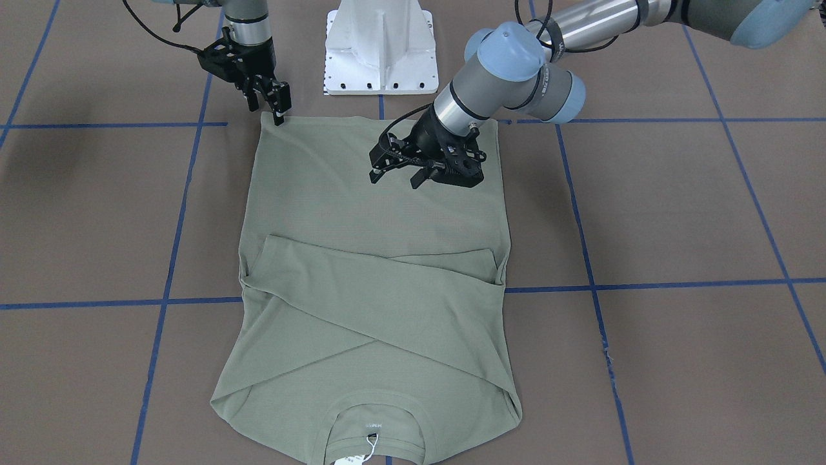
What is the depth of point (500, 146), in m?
0.980
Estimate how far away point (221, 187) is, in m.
0.916
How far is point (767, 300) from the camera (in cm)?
86.3
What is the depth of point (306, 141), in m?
0.961
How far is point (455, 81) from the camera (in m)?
0.610
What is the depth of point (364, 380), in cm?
76.7
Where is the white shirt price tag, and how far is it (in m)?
(353, 459), 0.716 m
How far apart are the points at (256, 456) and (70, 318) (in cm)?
42.0
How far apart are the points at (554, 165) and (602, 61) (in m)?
0.358
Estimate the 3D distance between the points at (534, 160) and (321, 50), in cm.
57.3
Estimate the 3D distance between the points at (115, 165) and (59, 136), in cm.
15.5
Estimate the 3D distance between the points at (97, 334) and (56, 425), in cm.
15.0
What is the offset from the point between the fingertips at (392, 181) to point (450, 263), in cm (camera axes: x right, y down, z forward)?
10.7, 14.9, 7.2
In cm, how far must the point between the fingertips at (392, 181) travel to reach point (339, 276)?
20.5
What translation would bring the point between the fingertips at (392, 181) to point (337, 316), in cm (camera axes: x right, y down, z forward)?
-10.1, 24.0, 2.3
